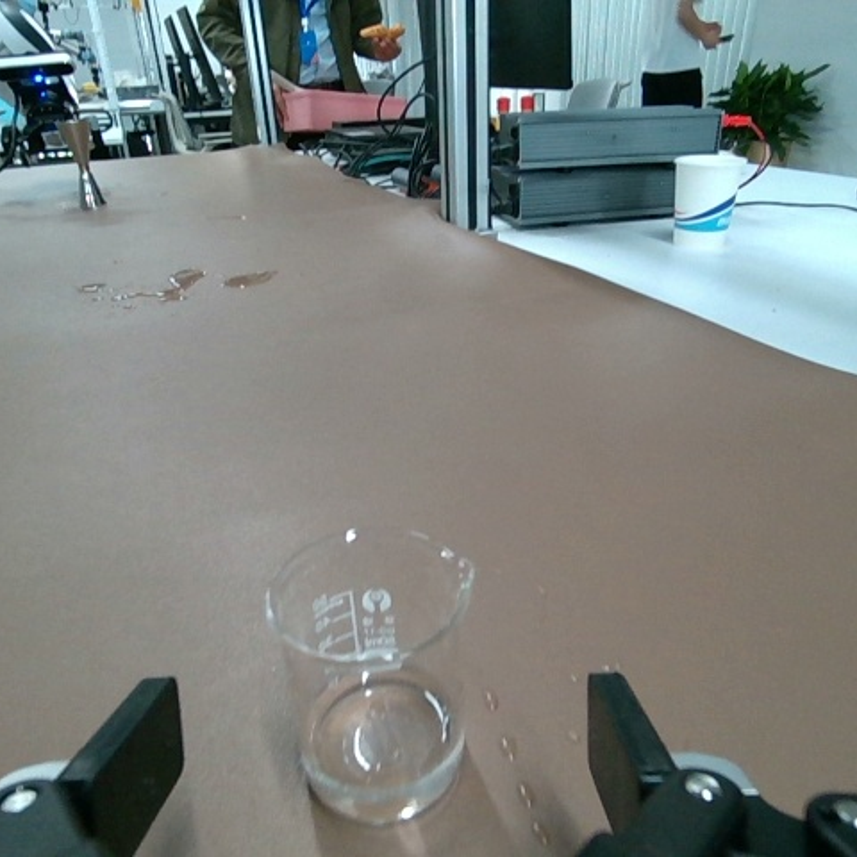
If the paper cup located at (707, 179) is pushed straight away from the shiny metal cone-shaped cup located at (77, 129), which way does the paper cup located at (707, 179) slide in the image, right or left? right
A tight bounding box around the paper cup located at (707, 179) must grow to also include the shiny metal cone-shaped cup located at (77, 129). Which side edge has to be pushed outward, the right or left one? left
